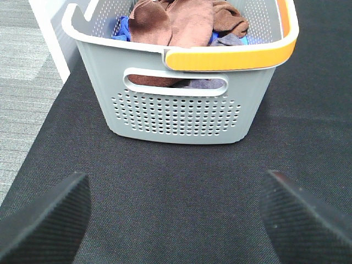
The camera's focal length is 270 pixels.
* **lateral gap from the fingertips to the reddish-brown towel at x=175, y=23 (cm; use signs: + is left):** -0.6
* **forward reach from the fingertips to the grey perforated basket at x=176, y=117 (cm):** 24.5
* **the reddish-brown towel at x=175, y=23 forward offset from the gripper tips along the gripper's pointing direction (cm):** 42.5
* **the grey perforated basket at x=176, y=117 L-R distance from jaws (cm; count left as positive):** -0.5
